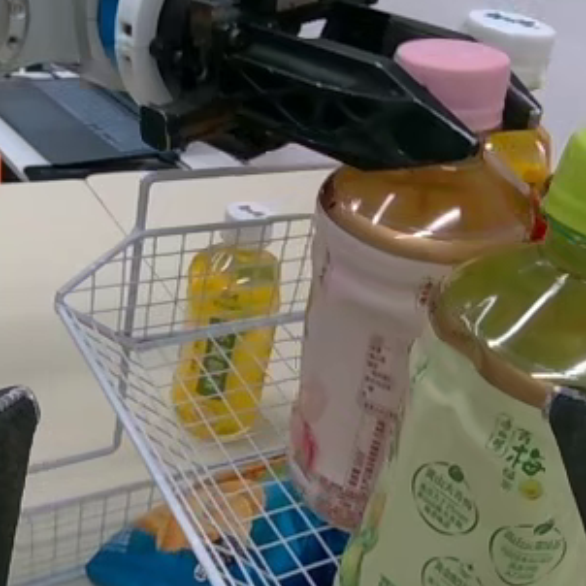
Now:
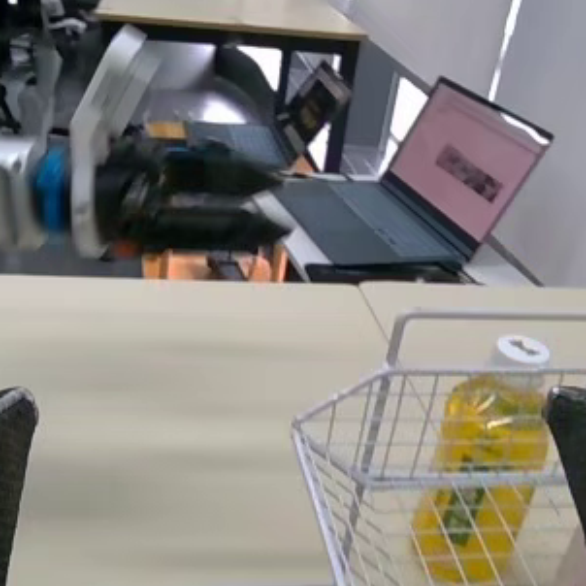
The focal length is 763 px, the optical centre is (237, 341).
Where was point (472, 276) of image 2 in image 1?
[188, 163]
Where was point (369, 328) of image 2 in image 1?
[104, 219]
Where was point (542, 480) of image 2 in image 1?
[281, 319]
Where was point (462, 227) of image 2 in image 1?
hidden
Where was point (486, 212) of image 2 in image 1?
hidden
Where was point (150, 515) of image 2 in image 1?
out of view
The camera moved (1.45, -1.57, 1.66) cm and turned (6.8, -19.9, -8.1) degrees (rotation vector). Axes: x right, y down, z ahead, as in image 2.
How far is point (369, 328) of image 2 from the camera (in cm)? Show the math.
In image 1: (104, 219)
Lens distortion: small
With the camera's turn undone = (104, 219) rotated by (-6.8, 19.9, 8.1) degrees = (383, 312)
Disparity in y = 312 − 328 = -16 px
Pixels from centre = 312 − 341 = -29 px
Depth = (focal length × move down − pixels from centre × move ahead) / disparity = (763 × (-1.57) − (-29) × 1.66) / (-16) = (-1197.91 − (-48.14)) / (-16) = -1149.77 / (-16) = 71.9 cm
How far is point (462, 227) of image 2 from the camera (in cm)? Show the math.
In image 1: hidden, so can't triangulate
Depth by eye ≈ 115.7 cm
